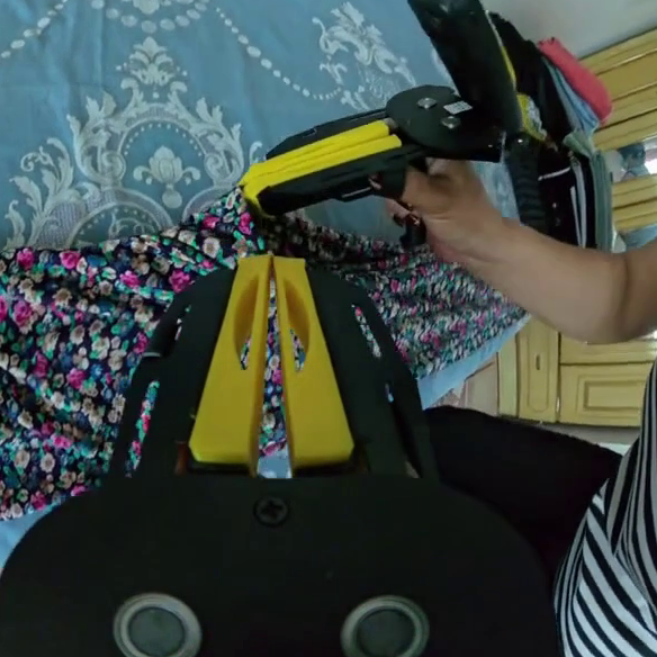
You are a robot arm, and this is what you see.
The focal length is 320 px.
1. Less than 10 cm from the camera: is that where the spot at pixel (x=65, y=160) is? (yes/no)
No.
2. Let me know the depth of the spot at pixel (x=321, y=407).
7.7 cm.
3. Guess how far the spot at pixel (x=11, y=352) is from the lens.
14.5 cm.
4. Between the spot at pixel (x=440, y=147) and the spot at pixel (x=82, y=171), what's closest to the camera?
The spot at pixel (x=440, y=147).
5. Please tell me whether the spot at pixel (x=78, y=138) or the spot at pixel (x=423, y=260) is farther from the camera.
The spot at pixel (x=423, y=260).
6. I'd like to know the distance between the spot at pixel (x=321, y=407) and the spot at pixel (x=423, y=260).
33.7 cm.
